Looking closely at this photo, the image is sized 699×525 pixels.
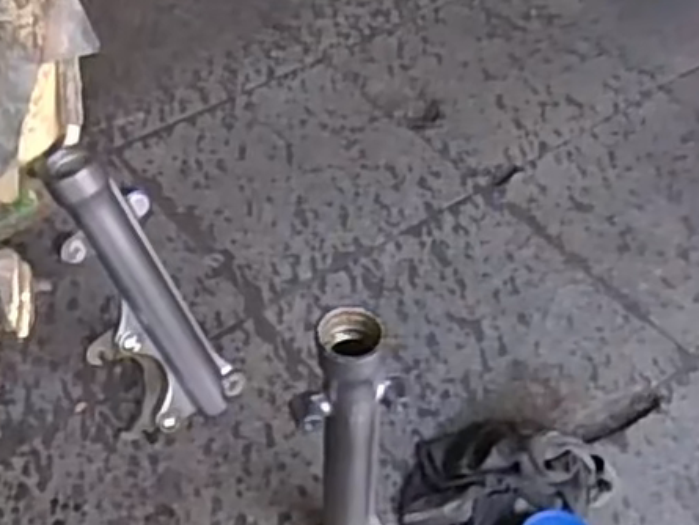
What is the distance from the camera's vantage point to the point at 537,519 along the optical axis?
0.766 metres

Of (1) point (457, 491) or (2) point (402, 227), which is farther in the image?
(2) point (402, 227)

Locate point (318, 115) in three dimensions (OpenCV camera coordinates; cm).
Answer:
(-3.7, -17.1, 115.6)

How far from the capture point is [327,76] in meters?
1.208

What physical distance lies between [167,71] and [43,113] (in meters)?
0.501

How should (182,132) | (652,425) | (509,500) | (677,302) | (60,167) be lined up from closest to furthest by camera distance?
1. (60,167)
2. (509,500)
3. (652,425)
4. (677,302)
5. (182,132)

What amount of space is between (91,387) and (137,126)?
1.172 feet

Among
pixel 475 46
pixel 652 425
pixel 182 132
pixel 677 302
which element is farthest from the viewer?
pixel 475 46

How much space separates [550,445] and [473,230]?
0.293 metres

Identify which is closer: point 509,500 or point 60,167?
point 60,167

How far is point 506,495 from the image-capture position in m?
0.790

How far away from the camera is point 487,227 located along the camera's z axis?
103.8 cm

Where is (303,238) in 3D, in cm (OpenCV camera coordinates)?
(-4.7, -2.5, 102.5)

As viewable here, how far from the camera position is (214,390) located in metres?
0.859

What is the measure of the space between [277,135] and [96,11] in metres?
0.331

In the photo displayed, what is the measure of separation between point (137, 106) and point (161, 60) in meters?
0.089

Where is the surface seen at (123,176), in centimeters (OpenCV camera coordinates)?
(-24.5, -9.2, 107.2)

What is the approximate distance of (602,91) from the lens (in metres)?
1.198

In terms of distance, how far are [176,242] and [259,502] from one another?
0.313 meters

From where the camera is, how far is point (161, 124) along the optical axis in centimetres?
113.3

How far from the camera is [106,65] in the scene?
47.12 inches

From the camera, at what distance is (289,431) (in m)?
0.864

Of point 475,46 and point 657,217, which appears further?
point 475,46
